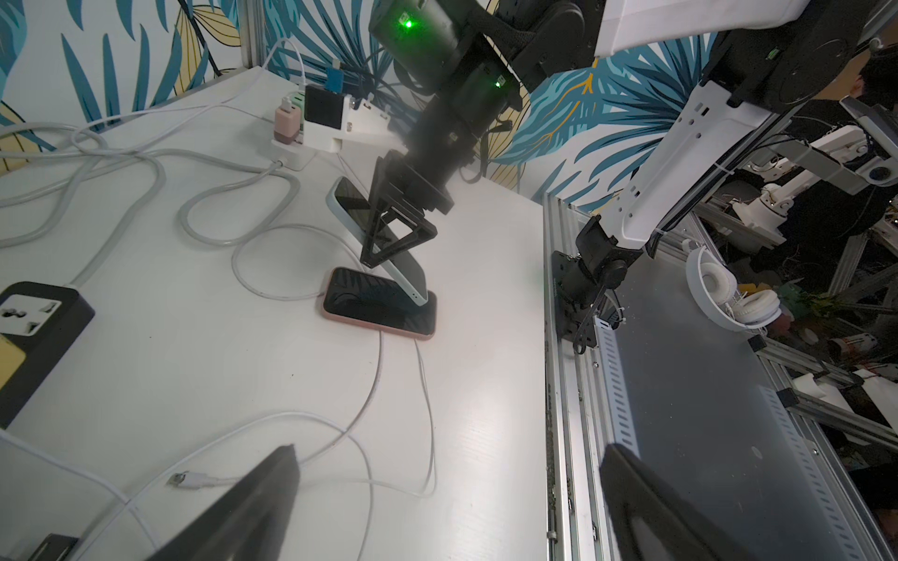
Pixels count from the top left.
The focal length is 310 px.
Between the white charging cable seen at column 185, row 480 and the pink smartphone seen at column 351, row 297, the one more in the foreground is the white charging cable.
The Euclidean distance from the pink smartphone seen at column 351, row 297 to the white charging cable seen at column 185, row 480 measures 22.2 cm.
